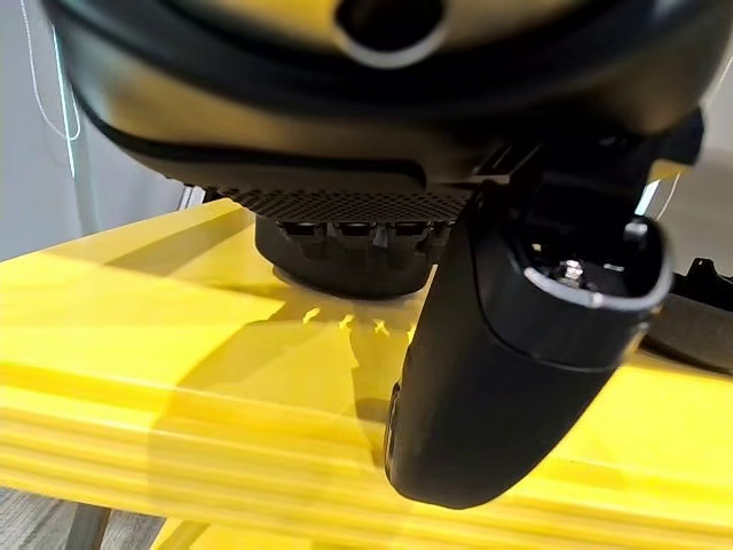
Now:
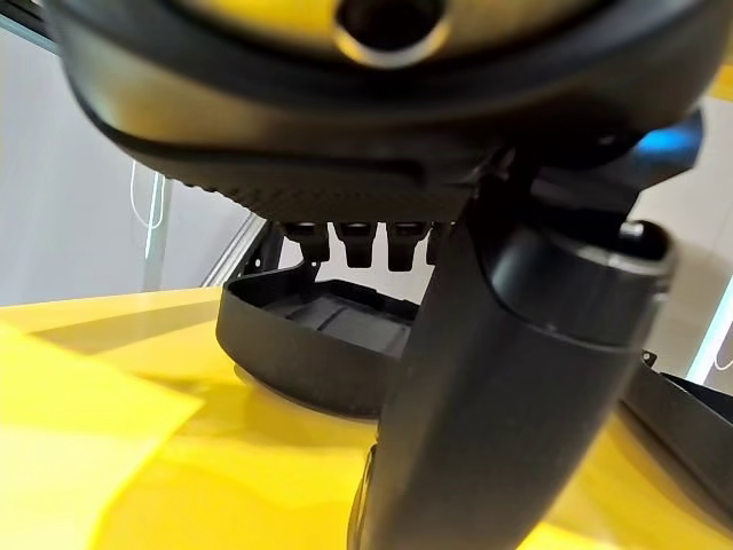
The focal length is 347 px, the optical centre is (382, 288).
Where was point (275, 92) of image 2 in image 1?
on the gripper
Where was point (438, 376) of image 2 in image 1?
[418, 254]
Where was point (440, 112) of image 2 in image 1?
on the gripper
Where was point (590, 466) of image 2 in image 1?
hidden
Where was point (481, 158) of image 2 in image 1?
on the gripper
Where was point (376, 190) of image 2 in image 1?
on the gripper
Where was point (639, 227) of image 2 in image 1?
on the gripper
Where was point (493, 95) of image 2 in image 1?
on the gripper
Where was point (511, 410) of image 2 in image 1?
on the gripper
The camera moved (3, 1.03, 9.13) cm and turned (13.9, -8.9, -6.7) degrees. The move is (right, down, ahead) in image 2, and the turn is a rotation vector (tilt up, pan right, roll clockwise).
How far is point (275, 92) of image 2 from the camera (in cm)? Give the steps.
Match in image 1: it moves with the camera, so can't triangulate
Estimated depth: about 4.7 cm
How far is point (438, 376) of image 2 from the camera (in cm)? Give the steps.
Match in image 1: (418, 254)
Lens distortion: small
Corrected for the turn = (418, 254) rotated by (-13.9, 8.9, 6.7) degrees = (473, 347)
Disparity in x = 473 - 438 = 35 px
Pixels from centre = 473 - 382 = 91 px
Depth = (focal length * move right - pixels from centre * move ahead) / disparity = (347 * 3 - 91 * 9.13) / 35 = (1041 - 830.83) / 35 = 210.17 / 35 = 6.0 cm
